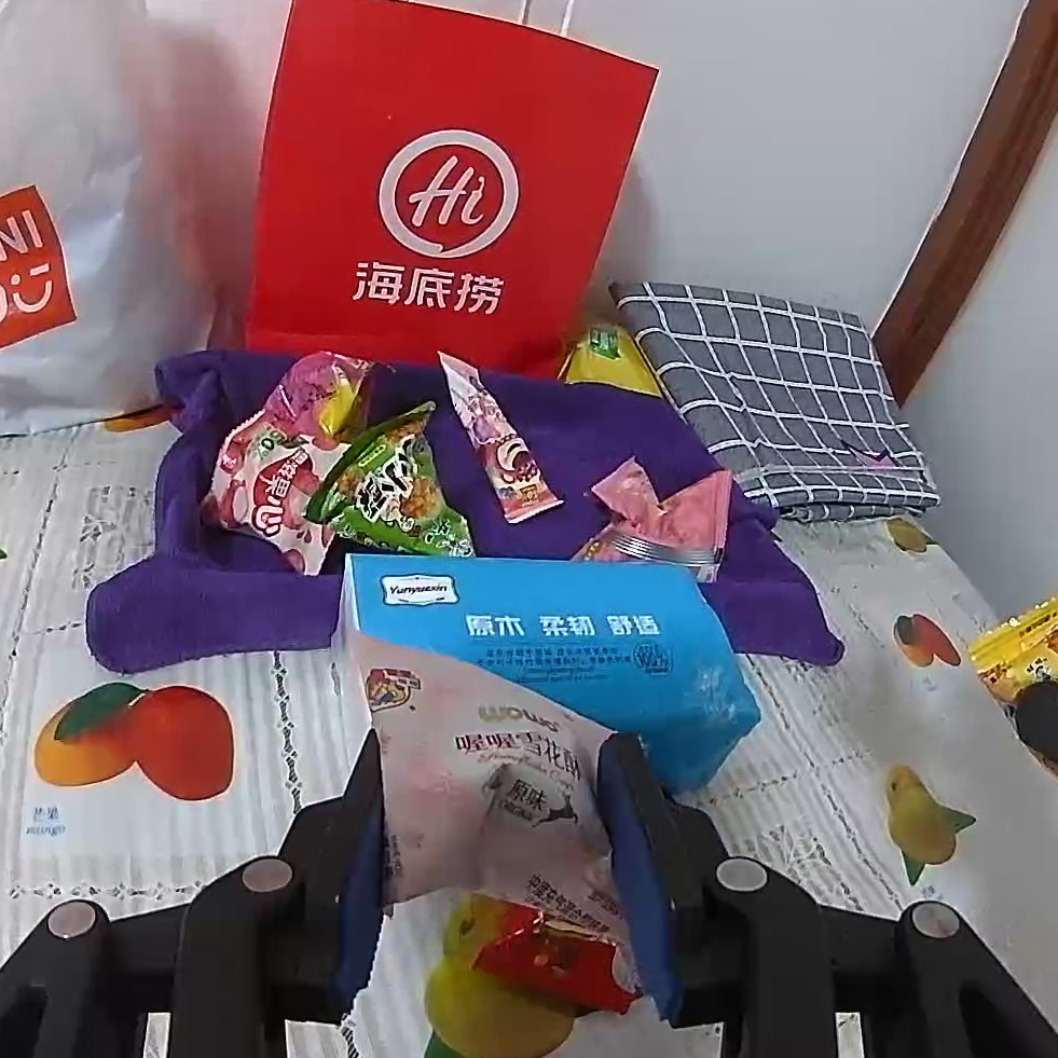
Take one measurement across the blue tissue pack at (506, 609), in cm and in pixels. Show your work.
True size ≈ 16.6 cm
Opposite edges: (369, 554), (759, 713)
Size in pixels = √((759 - 369)² + (713 - 554)²) = 421 px
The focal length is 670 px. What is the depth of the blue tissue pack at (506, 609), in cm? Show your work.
Distance = focal length × true size / size in pixels = 670 × 16.6 / 421 = 26.4 cm
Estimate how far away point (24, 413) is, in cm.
32.5
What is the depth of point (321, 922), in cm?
6.9
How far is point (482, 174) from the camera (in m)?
0.34
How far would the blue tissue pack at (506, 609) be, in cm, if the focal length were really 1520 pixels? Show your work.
Distance = focal length × true size / size in pixels = 1520 × 16.6 / 421 = 59.9 cm
